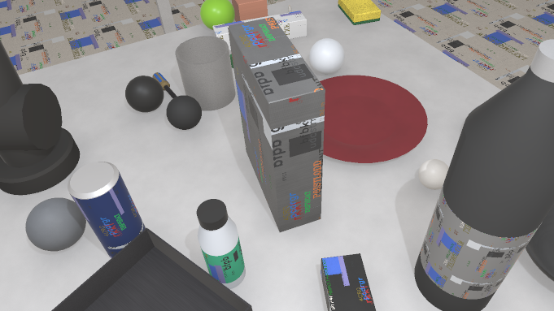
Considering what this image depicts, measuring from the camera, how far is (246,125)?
0.583 meters

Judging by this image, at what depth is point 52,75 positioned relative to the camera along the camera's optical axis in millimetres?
838

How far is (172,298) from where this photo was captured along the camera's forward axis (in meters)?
0.496

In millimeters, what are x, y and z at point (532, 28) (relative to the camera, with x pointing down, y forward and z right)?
(-712, 2285, 1434)

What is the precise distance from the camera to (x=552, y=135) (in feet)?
0.943

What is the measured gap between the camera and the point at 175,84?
31.37 inches

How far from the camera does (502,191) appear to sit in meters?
0.318

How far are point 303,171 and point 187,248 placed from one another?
0.187 metres

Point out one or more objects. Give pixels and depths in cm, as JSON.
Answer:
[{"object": "ball", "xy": [327, 56], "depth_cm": 74.6}, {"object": "mug", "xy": [209, 75], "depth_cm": 68.7}, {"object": "box", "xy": [280, 120], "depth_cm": 41.8}]

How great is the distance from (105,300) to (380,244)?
337 millimetres

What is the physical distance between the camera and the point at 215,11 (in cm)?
88.0

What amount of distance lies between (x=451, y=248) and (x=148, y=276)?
34.9cm

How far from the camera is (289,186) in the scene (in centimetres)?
49.4

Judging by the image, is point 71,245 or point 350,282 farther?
point 71,245

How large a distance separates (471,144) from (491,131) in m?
0.020

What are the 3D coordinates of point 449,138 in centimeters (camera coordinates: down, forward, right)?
(-2.7, 65.8, 27.5)
